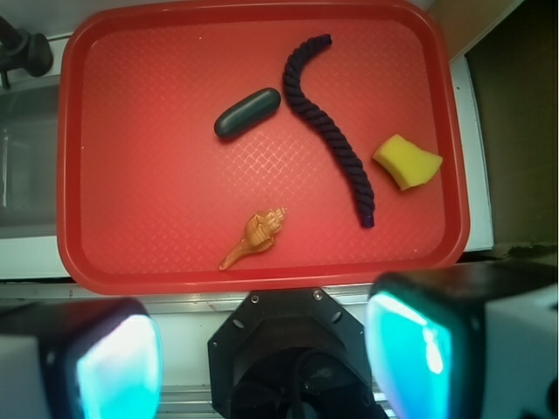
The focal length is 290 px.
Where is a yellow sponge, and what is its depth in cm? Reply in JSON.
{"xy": [407, 161], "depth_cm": 27.2}
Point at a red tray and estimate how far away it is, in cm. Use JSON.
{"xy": [87, 174], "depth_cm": 29.1}
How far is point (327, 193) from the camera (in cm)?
29.2
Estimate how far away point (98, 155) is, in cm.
29.2
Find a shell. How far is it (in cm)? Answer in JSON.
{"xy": [255, 237], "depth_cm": 26.5}
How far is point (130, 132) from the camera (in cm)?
29.4
